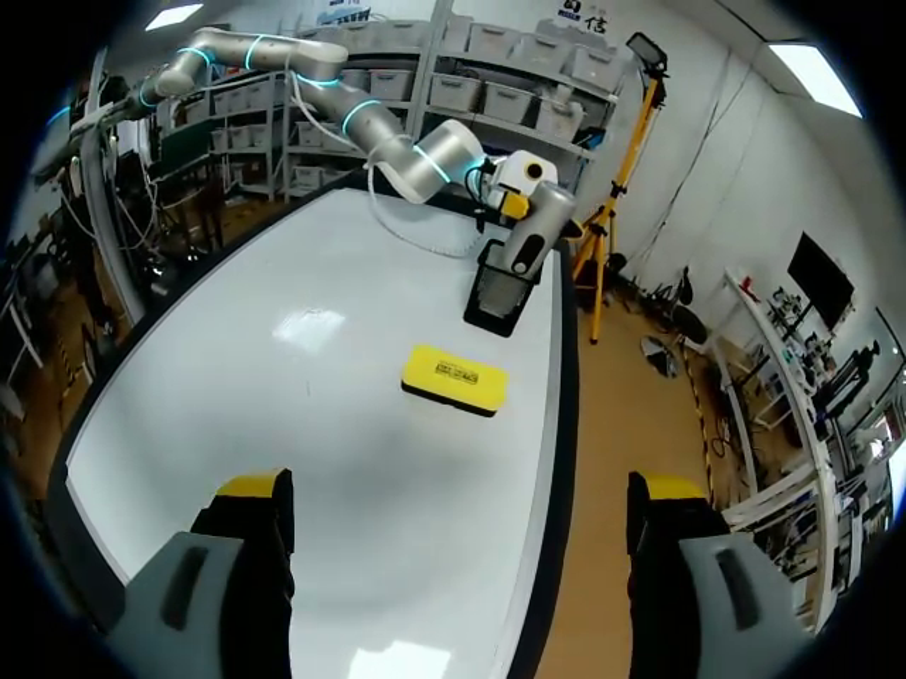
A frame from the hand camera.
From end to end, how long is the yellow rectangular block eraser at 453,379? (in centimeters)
roughly 10.8 centimeters
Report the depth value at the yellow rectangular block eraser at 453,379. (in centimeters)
roughly 31.0 centimeters
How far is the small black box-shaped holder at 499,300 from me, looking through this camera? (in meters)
roughly 0.375 meters
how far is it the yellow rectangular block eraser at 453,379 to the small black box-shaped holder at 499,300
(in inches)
roughly 5.0 inches
